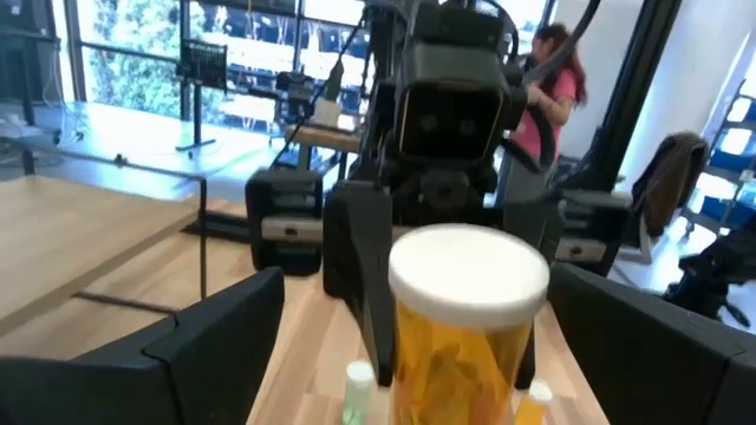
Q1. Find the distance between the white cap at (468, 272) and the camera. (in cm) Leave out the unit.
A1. 10.5

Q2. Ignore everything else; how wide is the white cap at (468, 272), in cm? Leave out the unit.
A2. 4.2

